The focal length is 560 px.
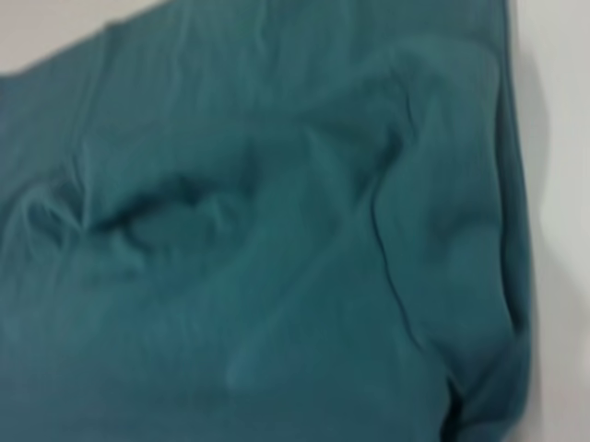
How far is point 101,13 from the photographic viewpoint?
0.563 metres

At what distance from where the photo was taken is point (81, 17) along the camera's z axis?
1.908 feet

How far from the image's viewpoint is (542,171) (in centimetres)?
25.6

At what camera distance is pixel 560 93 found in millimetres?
269

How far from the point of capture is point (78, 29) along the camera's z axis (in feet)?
1.856

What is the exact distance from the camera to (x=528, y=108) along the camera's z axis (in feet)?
0.900

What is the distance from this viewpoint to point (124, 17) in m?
0.526

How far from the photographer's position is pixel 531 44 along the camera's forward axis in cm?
29.1

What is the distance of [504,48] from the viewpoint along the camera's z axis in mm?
298
